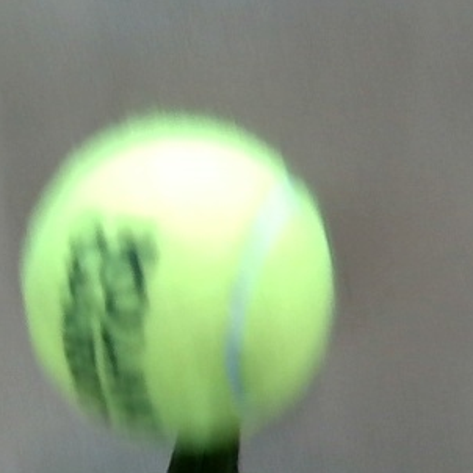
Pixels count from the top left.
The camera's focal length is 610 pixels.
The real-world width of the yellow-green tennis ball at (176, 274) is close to 64 mm.
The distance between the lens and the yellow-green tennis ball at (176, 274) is 108 mm.
